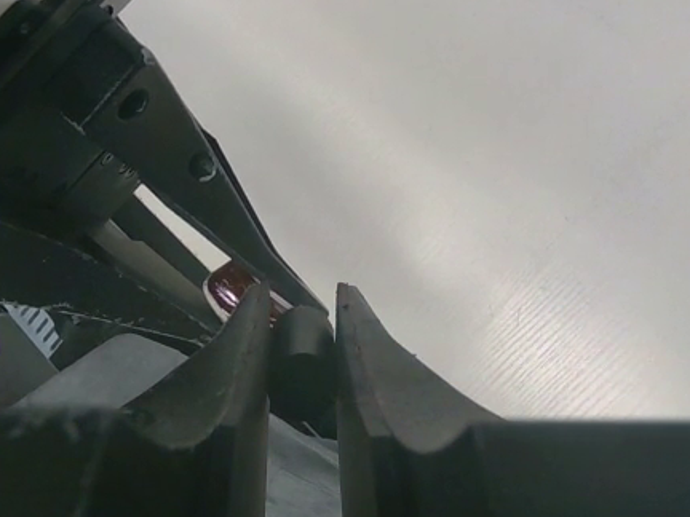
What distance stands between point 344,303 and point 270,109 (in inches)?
16.72

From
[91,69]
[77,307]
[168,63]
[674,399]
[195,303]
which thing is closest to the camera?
[91,69]

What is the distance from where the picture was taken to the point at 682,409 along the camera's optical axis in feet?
1.51

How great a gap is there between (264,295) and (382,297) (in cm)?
37.7

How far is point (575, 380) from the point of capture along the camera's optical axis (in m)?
0.48

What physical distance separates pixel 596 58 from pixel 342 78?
0.20 meters

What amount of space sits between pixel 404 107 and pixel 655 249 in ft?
0.71

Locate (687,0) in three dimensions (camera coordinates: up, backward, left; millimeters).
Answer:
(192, -463, -254)

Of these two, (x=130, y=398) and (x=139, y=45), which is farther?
(x=130, y=398)

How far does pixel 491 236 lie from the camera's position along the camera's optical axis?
489 millimetres

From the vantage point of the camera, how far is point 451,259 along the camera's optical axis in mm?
495

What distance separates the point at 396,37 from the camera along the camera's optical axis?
505 millimetres

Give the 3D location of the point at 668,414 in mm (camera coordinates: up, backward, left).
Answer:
(-111, -464, -231)

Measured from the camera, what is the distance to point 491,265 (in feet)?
1.60

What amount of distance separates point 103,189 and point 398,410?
0.14 metres

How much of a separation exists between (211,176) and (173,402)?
0.307 ft

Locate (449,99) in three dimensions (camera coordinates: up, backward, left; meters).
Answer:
(0.127, -0.496, -0.083)

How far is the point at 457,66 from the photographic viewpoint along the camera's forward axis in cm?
49.5

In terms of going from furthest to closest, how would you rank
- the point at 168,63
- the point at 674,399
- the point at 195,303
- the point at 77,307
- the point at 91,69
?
the point at 168,63 → the point at 674,399 → the point at 195,303 → the point at 77,307 → the point at 91,69

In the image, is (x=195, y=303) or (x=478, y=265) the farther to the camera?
(x=478, y=265)

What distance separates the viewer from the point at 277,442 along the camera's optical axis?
472mm

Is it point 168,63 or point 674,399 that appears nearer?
point 674,399

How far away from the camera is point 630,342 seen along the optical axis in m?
0.47
